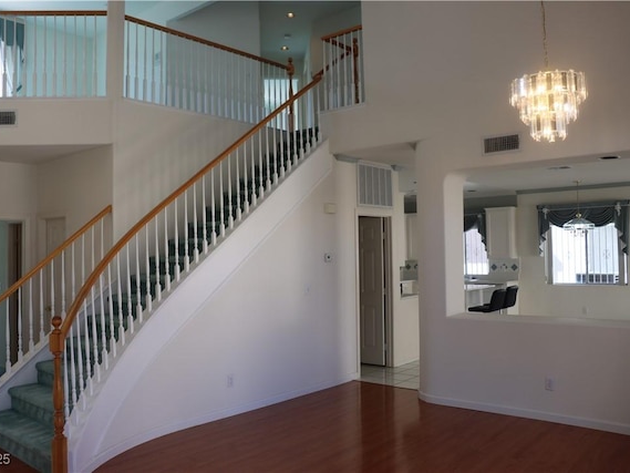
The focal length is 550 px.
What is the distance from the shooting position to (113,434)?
4246 millimetres

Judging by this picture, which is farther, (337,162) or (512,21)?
(337,162)

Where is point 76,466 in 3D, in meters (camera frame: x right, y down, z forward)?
(-1.67, 1.61, 3.80)

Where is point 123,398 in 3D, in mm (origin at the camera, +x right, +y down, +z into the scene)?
(-1530, 1291, 4344)

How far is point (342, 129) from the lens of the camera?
6506 mm

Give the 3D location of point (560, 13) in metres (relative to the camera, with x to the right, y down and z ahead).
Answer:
(2.20, -1.99, 4.96)

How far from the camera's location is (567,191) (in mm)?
9605

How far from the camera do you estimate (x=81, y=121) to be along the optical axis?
576 cm

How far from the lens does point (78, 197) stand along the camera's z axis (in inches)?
244

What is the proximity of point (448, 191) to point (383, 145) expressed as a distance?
934 mm

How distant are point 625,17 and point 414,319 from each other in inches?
183

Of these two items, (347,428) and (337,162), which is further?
(337,162)

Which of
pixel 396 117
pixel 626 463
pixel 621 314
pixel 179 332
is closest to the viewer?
pixel 626 463

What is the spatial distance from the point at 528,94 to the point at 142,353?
358 centimetres

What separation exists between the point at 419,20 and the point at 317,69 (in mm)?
3225

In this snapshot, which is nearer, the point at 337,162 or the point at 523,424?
the point at 523,424

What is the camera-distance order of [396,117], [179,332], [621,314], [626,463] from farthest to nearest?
[621,314]
[396,117]
[179,332]
[626,463]

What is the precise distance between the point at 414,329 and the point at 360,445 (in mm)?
3616

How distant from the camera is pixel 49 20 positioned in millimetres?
8692

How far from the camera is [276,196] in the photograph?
19.2ft

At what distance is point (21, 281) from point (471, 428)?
13.8ft

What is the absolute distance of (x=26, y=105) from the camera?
5739 mm

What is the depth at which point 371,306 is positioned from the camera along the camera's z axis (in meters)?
7.77
